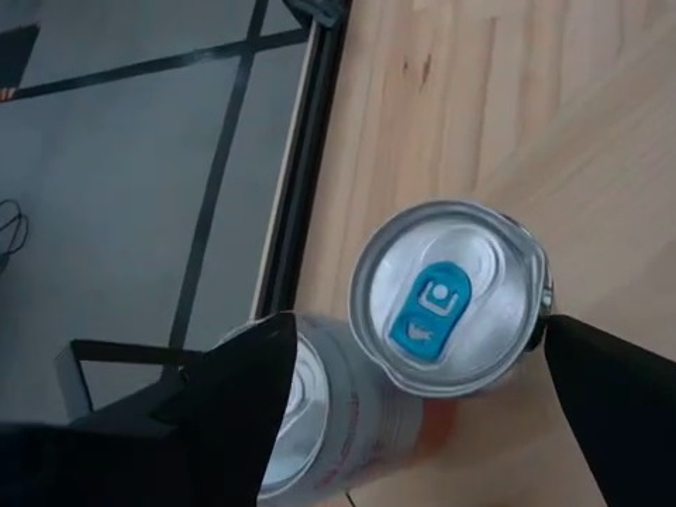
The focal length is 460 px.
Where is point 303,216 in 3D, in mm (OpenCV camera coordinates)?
(-25, -28, 353)

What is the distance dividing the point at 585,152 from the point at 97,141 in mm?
2246

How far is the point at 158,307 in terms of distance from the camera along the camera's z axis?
1618mm

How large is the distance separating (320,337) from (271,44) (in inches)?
69.85

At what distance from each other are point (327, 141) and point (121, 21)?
2405 millimetres

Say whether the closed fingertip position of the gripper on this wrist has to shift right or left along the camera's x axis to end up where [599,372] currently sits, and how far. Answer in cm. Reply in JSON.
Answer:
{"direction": "right", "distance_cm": 2.8}

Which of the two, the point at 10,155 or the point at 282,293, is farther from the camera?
the point at 10,155

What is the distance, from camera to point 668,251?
193mm

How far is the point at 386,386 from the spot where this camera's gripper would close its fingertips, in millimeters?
41

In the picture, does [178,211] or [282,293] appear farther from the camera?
[178,211]

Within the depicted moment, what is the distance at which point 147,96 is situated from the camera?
79.00 inches

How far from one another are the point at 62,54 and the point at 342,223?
278.2 cm

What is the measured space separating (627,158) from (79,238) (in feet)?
6.900

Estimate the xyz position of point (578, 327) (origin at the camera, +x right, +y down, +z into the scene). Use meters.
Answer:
(0.052, 0.016, 0.093)

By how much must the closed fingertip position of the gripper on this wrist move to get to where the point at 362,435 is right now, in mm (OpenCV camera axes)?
(-14, 34, 26)

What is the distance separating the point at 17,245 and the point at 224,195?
1.182 metres

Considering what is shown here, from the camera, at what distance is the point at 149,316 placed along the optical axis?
5.337ft

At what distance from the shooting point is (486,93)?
0.308m

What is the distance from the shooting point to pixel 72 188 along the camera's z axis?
2.083m

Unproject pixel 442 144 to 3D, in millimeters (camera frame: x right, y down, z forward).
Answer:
(74, -76, 314)

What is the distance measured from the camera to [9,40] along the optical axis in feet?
9.366

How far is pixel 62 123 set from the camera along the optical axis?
2.290 m

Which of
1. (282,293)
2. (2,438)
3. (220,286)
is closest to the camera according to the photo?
(2,438)

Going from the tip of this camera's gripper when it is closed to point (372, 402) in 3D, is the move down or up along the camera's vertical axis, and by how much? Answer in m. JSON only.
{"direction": "down", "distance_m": 0.025}

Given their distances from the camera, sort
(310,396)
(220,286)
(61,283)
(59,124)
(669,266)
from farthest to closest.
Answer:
1. (59,124)
2. (61,283)
3. (220,286)
4. (669,266)
5. (310,396)

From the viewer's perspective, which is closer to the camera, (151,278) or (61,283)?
(151,278)

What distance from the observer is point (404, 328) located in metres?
0.104
